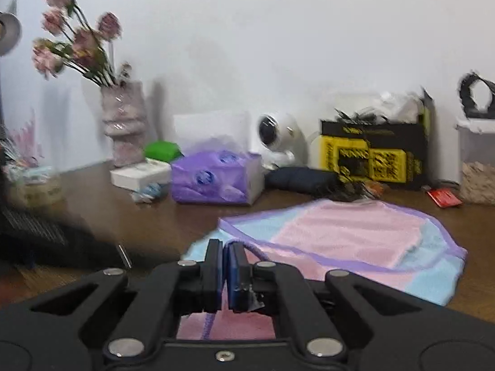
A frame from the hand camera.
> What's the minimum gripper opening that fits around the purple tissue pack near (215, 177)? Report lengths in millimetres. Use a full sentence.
To grasp the purple tissue pack near (215, 177), the gripper must open about 87 mm.
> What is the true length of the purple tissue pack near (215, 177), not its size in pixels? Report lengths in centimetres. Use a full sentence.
In the real world, the longest dimension of the purple tissue pack near (215, 177) is about 15.6 cm.
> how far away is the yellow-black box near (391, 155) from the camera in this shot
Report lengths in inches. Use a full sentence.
The yellow-black box near (391, 155) is at a depth of 19.9 in.
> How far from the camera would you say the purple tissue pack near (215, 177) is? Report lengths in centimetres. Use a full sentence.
The distance between the lens and the purple tissue pack near (215, 177) is 53.7 cm.
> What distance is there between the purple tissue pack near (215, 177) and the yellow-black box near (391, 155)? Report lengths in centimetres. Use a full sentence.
The distance from the purple tissue pack near (215, 177) to the yellow-black box near (391, 155) is 28.9 cm.
